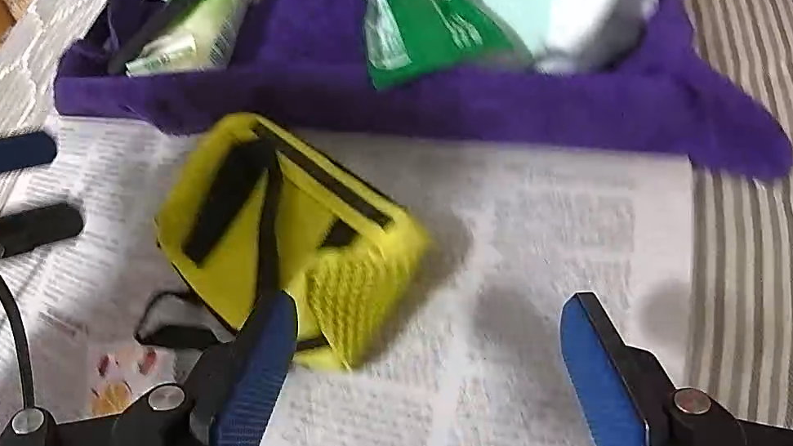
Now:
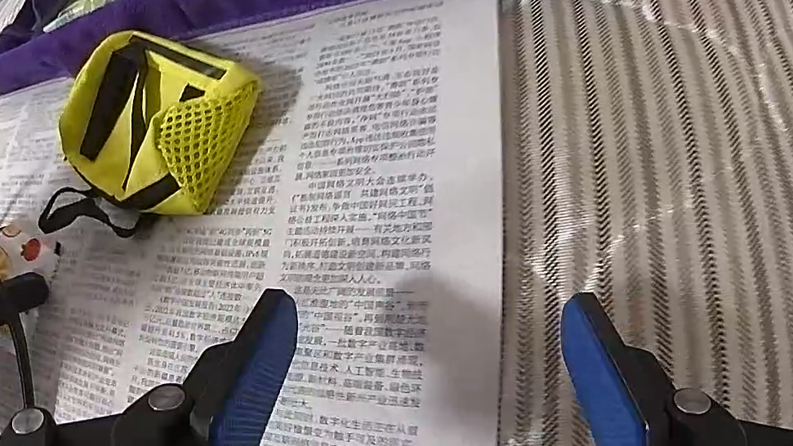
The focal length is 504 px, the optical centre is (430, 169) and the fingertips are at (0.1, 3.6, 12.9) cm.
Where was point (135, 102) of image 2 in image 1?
[264, 216]
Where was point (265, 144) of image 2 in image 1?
[427, 305]
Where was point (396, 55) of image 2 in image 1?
[585, 238]
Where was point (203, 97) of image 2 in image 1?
[366, 250]
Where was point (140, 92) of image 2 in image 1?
[272, 206]
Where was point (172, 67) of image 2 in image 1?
[316, 188]
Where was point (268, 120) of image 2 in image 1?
[431, 276]
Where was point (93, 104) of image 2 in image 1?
[203, 199]
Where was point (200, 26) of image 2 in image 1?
[341, 125]
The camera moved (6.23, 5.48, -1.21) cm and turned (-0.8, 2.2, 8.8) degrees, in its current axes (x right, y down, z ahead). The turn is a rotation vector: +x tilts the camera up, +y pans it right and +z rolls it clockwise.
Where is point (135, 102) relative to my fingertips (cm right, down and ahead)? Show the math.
Same point in image 1: (264, 216)
Lens distortion: too large to triangulate
Estimated depth ~ 19.2 cm
Right of the camera ~ -12.9 cm
Down from the camera ~ -3.0 cm
Offset = (right, down, depth) - fingertips = (-12.9, -3.0, 19.2) - (0.1, 3.6, 12.9) = (-13.0, -6.6, 6.3) cm
Between the fingers? no
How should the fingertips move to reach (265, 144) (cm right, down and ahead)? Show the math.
Same point in image 1: (427, 305)
Lens distortion: small
With the camera's turn undone = (427, 305) rotated by (0.8, -2.2, -8.8) degrees = (428, 298)
Parallax in x = 428 - 265 = 163 px
Pixels from centre = 428 - 430 = -2 px
Depth = (focal length * move right - pixels from centre * move ahead) / parallax = (504 * 6.23 - (-2) * (-1.21)) / 163 = (3139.92 - 2.42) / 163 = 3137.5 / 163 = 19.2 cm
Right of the camera ~ -6.6 cm
Down from the camera ~ -1.0 cm
Offset = (right, down, depth) - fingertips = (-6.6, -1.0, 19.2) - (0.1, 3.6, 12.9) = (-6.7, -4.6, 6.3) cm
Between the fingers? no
